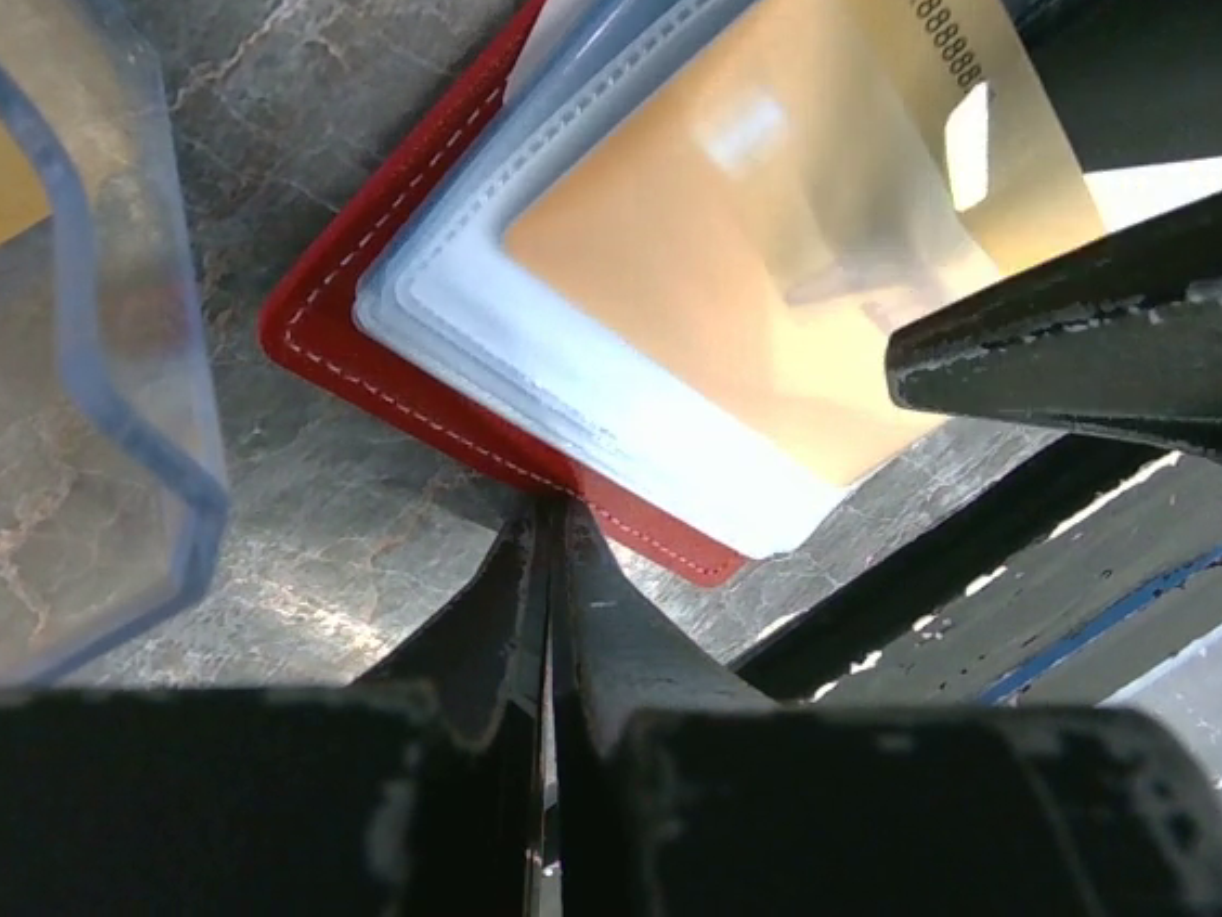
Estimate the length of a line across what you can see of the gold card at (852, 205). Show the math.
True size ≈ 5.4 cm
Endpoints: (672, 369), (1024, 50)
Size in pixels = √((1024 − 672)² + (369 − 50)²) = 475 px
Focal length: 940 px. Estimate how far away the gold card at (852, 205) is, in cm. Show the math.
Depth = focal length × true size / size in pixels = 940 × 5.4 / 475 = 10.7 cm
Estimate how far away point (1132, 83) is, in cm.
10.6
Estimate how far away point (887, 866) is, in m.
0.03
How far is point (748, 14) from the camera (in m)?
0.10
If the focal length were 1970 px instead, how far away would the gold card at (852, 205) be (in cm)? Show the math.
Depth = focal length × true size / size in pixels = 1970 × 5.4 / 475 = 22.4 cm
